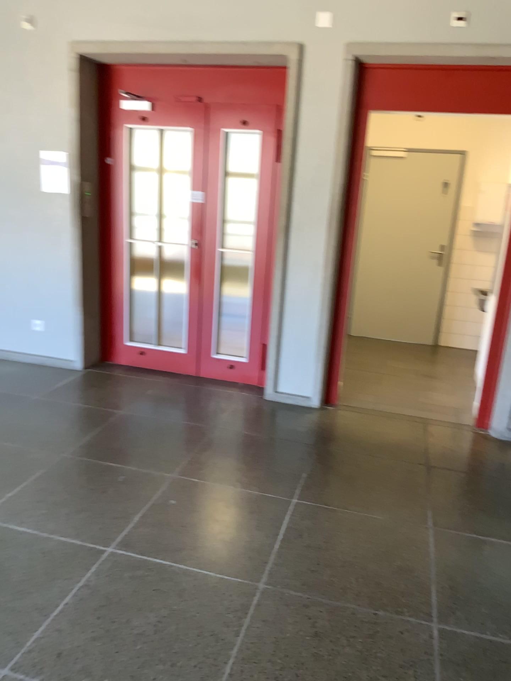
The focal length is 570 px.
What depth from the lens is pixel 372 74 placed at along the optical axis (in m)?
3.71

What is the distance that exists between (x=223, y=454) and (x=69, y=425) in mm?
1035

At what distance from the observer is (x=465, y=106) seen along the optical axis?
364cm

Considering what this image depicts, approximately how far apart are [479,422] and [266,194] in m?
2.22

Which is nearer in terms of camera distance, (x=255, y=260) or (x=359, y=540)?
(x=359, y=540)

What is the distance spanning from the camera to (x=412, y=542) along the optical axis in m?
2.62

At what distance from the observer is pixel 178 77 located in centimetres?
424

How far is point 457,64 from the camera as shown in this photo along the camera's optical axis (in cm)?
352

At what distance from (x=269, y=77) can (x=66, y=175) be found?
67.1 inches

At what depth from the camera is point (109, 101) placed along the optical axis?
4395 millimetres

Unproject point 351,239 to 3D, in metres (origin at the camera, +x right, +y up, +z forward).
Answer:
(0.69, 0.67, 4.05)

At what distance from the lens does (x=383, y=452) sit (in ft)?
11.6

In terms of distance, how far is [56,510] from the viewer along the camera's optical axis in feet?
8.86

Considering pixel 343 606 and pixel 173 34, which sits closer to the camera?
pixel 343 606

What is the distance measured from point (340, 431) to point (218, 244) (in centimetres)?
171

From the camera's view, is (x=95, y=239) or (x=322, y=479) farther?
(x=95, y=239)

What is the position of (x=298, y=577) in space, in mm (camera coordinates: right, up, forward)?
(179, -1004, 2342)

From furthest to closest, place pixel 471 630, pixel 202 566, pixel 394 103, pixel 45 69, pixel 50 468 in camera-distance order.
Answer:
pixel 45 69
pixel 394 103
pixel 50 468
pixel 202 566
pixel 471 630

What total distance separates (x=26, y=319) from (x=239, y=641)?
353 cm

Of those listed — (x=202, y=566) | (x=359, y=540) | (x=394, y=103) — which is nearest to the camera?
(x=202, y=566)

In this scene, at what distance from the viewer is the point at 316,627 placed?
208 centimetres

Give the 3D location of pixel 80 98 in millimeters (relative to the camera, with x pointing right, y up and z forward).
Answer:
(-1298, 1745, 4238)

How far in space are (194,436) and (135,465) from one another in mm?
519
